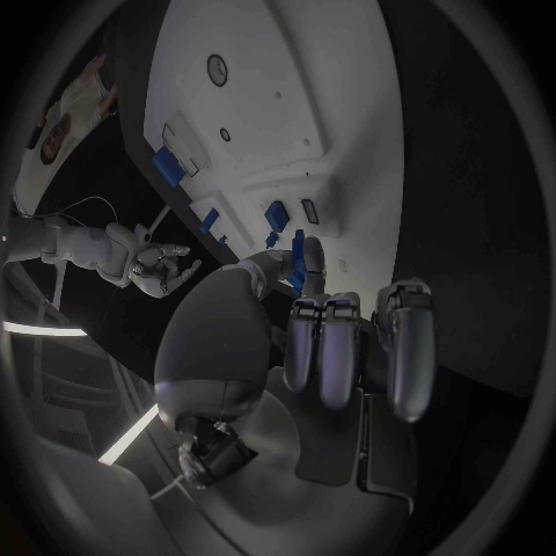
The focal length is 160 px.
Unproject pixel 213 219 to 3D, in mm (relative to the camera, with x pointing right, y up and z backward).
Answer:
(-116, 82, -252)

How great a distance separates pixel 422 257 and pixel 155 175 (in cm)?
63.2

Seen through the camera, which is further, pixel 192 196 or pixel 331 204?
pixel 192 196

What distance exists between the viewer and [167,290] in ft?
1.048

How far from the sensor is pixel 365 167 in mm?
89

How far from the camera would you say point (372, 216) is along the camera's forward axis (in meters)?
0.114

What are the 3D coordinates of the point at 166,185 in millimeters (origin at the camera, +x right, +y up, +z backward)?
(-358, 233, -386)

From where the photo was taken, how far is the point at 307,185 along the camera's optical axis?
0.121m

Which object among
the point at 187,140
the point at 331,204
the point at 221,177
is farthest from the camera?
the point at 221,177

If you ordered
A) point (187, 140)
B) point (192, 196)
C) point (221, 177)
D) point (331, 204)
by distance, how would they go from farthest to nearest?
point (192, 196) → point (221, 177) → point (187, 140) → point (331, 204)

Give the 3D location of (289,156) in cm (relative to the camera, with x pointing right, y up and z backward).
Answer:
(0.6, 7.6, -10.9)

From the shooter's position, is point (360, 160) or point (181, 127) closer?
point (360, 160)

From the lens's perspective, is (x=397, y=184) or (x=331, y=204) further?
(x=331, y=204)

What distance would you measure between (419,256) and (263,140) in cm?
16.0

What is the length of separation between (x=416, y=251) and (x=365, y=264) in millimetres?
58

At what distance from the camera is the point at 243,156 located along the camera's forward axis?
0.133m

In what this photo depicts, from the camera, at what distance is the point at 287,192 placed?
140mm

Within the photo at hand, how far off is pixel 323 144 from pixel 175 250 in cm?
35.5

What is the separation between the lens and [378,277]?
6.36 inches

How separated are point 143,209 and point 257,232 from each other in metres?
1.400

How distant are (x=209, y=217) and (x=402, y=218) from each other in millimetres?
267

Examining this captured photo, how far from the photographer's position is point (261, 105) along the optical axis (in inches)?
3.35

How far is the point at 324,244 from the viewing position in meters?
0.182
